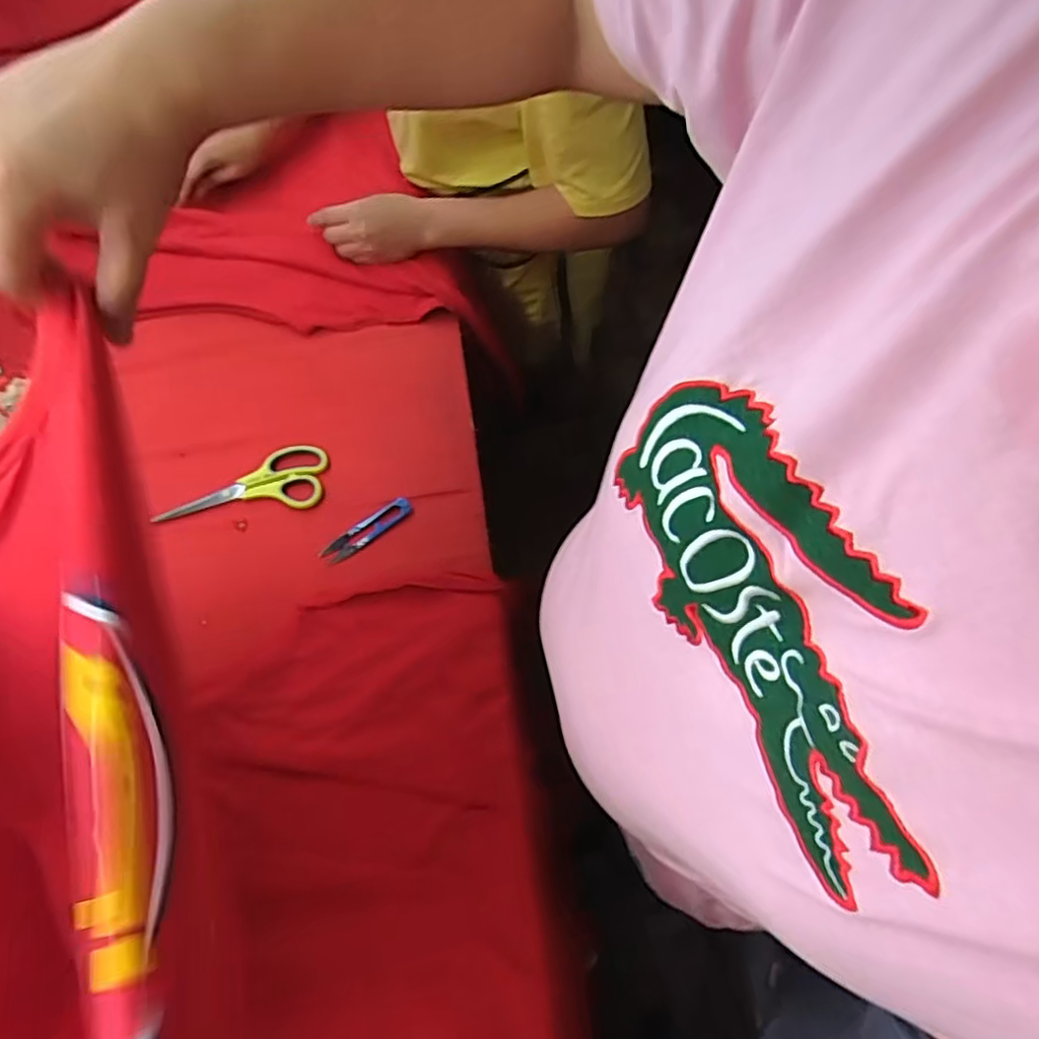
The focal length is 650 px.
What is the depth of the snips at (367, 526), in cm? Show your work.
Edge pixels: (325, 559), (411, 501)
Physical size: about 10.8 cm
Size in the image = sqrt((411 - 325)^2 + (559 - 501)^2) = 104 px
Depth = focal length * physical size / size in the image = 650 * 10.8 / 104 = 67.5 cm
